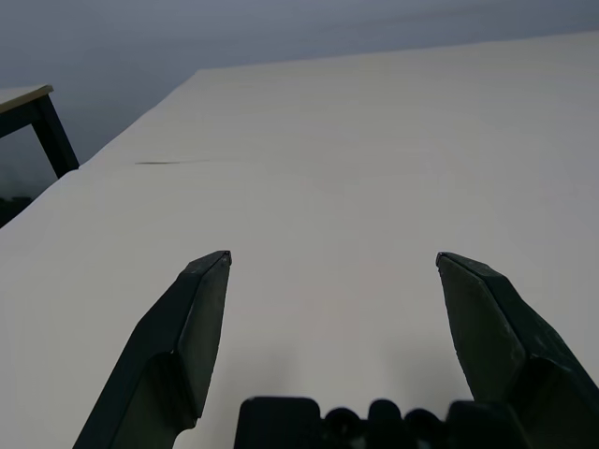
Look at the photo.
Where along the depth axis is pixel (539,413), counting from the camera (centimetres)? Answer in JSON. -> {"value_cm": 7.2}
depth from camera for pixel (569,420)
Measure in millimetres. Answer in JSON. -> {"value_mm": 65}
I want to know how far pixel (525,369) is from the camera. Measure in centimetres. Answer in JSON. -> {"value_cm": 7.1}
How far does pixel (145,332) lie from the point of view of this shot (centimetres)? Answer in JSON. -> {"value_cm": 7.1}
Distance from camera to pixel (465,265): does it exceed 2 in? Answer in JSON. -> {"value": true}
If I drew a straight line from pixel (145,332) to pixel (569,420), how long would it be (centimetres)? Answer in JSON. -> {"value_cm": 8.0}
